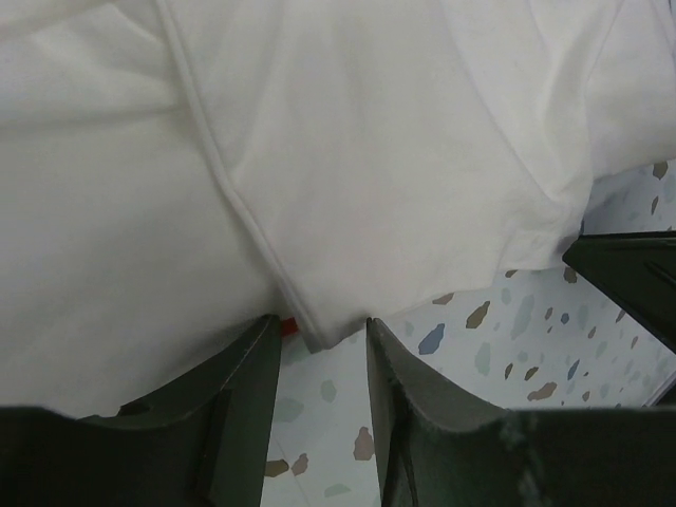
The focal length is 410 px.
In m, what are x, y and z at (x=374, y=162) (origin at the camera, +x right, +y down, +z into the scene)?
(0.010, -0.034, 0.146)

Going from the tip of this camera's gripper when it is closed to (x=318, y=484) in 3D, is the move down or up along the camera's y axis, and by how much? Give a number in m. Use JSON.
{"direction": "down", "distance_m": 0.079}

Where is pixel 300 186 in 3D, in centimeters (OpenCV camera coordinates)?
(-1.5, -2.3, 13.5)

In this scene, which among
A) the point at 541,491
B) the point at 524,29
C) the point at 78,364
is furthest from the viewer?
the point at 524,29

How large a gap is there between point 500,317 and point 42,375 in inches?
8.06

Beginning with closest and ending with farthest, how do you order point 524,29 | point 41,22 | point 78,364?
point 41,22
point 78,364
point 524,29

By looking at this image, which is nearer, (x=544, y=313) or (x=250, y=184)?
(x=250, y=184)

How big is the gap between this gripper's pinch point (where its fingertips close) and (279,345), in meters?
0.017

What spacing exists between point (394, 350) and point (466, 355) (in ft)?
0.414

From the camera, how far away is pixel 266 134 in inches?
5.05

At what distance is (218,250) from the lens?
0.445 feet

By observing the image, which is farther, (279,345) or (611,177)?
(611,177)

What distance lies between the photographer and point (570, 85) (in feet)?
0.630

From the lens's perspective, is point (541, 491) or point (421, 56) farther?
point (421, 56)

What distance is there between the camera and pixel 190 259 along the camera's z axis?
0.132 meters

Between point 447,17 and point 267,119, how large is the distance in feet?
0.267

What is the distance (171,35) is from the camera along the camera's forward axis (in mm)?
113

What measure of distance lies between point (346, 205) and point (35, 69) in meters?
0.093

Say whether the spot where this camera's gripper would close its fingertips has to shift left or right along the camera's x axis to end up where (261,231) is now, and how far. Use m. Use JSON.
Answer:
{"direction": "left", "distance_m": 0.018}

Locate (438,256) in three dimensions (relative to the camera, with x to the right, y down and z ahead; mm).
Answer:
(38, 0, 169)

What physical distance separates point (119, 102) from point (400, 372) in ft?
0.336

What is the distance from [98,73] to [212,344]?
8.9cm

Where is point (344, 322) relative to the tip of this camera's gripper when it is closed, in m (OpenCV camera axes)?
(0.008, 0.000, 0.005)

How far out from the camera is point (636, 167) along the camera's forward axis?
0.791 feet

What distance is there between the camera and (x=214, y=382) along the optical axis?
0.086 meters

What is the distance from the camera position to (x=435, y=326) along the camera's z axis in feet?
0.659

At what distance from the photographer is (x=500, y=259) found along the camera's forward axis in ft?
0.633
